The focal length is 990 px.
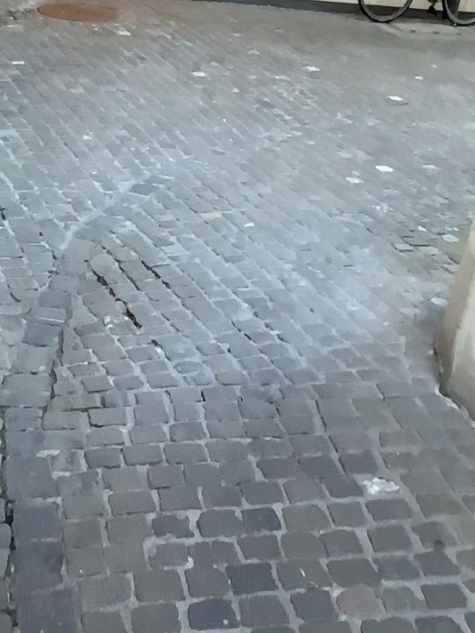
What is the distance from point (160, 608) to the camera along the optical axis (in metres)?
1.99

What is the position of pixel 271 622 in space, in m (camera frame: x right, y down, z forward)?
(0.07, 0.62, 1.98)

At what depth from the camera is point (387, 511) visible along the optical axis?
7.77 feet

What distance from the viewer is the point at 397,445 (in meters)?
2.65

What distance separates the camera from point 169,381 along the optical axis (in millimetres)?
2948

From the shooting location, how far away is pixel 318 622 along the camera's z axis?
1987 mm

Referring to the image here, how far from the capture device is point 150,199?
4.57 m

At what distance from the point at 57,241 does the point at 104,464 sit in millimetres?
1674

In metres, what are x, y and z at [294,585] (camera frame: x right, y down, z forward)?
(0.12, 0.58, 2.09)

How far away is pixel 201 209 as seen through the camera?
4510 millimetres

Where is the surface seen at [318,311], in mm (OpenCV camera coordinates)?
(281, -17, 3516)

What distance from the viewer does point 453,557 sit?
2.22m

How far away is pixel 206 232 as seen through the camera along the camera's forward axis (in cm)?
422
